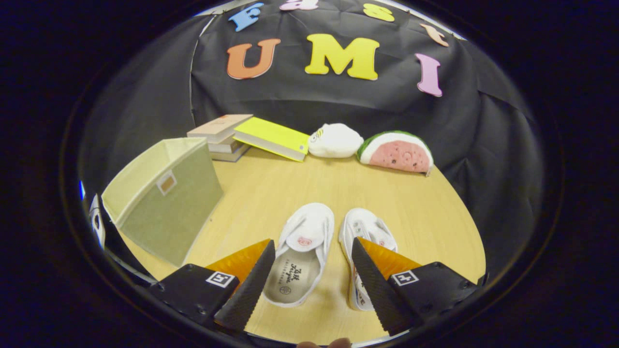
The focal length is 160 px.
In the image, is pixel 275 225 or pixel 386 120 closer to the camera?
pixel 275 225

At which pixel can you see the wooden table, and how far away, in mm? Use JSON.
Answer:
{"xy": [411, 203], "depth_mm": 354}

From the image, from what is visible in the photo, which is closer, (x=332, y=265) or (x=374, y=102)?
(x=332, y=265)

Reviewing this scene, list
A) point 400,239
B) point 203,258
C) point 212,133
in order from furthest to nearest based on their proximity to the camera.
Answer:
point 212,133
point 400,239
point 203,258

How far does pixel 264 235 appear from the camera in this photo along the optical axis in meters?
0.27

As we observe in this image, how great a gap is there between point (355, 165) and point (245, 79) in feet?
2.42

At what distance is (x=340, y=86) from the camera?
23.37 inches

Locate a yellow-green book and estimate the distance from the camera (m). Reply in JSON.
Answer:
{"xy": [273, 137], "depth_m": 0.499}

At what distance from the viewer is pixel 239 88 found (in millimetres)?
623

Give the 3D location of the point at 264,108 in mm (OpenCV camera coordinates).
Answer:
(-252, -405, 696)

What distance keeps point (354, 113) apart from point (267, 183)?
55.7 centimetres

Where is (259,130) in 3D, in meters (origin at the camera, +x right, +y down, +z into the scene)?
(-0.192, -0.190, 0.501)

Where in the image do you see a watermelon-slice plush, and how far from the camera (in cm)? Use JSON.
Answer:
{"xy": [396, 152], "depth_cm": 45.6}

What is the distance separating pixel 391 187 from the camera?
1.343 ft

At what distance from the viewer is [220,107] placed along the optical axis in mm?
695

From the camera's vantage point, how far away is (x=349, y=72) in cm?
54.0

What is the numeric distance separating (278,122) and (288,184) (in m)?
0.49

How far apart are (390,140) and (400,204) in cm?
23.5

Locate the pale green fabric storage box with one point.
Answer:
[167,195]

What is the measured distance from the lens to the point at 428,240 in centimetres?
24.6

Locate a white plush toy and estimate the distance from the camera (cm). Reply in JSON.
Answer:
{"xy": [335, 140], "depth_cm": 50.1}

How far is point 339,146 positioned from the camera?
0.51m
